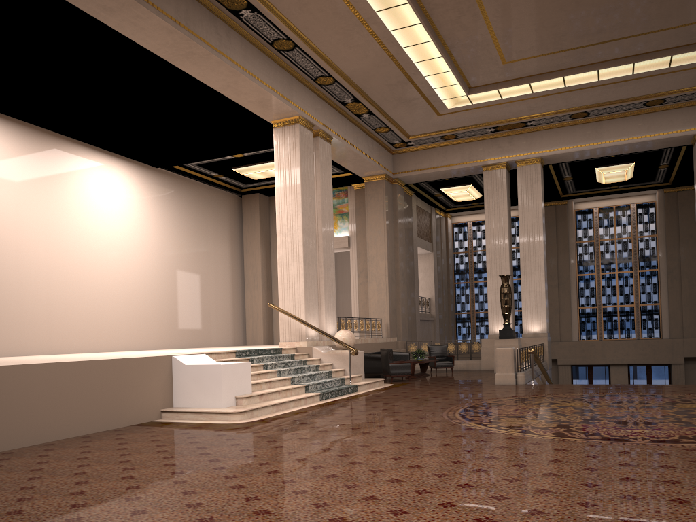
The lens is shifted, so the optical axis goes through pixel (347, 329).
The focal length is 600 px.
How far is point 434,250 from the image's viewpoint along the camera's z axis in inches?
962

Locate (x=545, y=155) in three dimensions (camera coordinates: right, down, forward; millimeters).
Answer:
(5857, -5174, 17763)

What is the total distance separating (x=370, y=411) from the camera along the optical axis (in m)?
9.26

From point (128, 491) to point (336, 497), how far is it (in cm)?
169

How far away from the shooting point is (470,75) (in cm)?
1462

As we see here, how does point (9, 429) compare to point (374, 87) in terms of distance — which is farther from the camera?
point (374, 87)

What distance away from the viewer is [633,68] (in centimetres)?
1420

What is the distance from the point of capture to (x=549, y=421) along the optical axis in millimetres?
7686

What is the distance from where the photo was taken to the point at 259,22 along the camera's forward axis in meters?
11.4

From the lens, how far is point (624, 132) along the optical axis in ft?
55.4

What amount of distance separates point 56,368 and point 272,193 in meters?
14.8

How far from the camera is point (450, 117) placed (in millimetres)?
17021

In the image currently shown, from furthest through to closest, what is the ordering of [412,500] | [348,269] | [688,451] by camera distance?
[348,269], [688,451], [412,500]

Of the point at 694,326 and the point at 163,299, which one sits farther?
the point at 694,326

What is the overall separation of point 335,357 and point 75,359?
6070mm

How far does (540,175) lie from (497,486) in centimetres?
1541

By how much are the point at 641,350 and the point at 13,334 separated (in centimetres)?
2074

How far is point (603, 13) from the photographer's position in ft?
39.1

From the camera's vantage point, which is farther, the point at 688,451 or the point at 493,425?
the point at 493,425

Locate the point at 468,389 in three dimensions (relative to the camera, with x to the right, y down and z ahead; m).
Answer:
(2.48, 1.23, 12.29)

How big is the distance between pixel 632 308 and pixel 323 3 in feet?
58.9

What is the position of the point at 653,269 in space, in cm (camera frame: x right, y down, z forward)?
(1190, -235, 2332)

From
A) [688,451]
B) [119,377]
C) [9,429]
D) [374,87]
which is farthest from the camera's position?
[374,87]
